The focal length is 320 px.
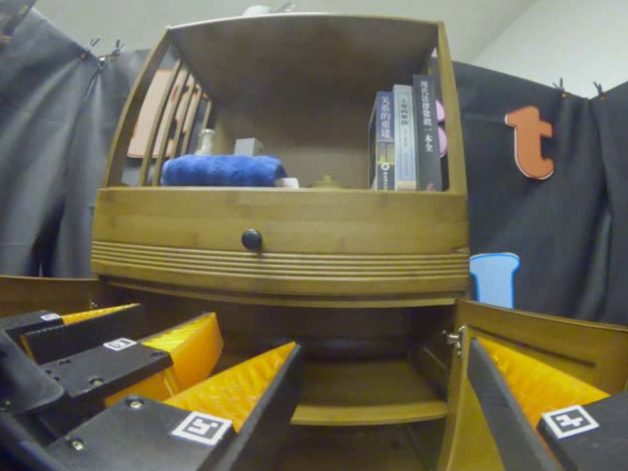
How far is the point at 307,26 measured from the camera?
1.778ft

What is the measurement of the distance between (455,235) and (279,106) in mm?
694

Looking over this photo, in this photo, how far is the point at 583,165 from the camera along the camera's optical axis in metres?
0.786

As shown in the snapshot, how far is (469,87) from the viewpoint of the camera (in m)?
0.900

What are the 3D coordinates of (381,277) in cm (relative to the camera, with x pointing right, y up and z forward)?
(8.2, -6.0, 38.0)

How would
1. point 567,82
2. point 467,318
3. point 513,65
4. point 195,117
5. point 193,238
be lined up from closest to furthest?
1. point 467,318
2. point 193,238
3. point 195,117
4. point 567,82
5. point 513,65

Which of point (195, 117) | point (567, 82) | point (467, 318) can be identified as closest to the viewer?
point (467, 318)

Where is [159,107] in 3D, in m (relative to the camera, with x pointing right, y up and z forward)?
(-0.355, 0.302, 0.581)

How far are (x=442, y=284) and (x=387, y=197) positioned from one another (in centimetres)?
14.8

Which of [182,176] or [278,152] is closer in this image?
[182,176]

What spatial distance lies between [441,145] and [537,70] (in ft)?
6.413

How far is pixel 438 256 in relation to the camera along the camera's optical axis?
37.9cm

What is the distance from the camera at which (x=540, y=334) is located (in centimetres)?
21.6

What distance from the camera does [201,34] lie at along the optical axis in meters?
0.560

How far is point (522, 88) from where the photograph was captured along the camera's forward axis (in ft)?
2.902

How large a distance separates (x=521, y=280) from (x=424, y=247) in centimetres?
61.1

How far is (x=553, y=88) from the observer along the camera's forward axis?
34.48 inches

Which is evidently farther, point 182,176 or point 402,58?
point 402,58

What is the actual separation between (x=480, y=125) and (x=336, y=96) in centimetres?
48.0

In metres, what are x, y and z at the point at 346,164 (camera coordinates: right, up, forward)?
(0.080, 0.209, 0.798)

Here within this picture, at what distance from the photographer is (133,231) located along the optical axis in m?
0.411

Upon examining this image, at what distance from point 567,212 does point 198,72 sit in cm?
121.6

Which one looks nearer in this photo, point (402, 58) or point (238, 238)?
point (238, 238)
